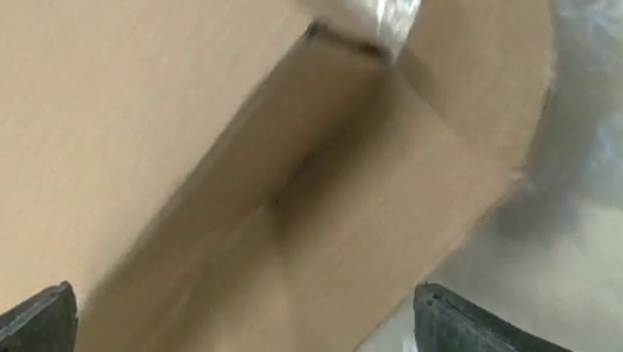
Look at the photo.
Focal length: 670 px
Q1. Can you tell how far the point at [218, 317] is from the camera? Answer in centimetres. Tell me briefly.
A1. It's roughly 19.2 cm from the lens.

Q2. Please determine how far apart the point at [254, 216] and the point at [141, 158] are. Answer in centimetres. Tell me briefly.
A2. My estimate is 4.6 cm.

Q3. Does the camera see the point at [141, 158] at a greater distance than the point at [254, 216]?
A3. no

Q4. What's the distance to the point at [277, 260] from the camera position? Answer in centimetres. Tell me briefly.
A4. About 18.6 cm from the camera.

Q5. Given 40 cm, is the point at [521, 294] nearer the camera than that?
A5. yes

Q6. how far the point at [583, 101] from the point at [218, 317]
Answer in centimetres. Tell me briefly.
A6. Close to 11.5 cm.

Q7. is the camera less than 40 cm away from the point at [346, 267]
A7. yes

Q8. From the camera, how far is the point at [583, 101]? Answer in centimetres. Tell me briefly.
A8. Approximately 17.5 cm.

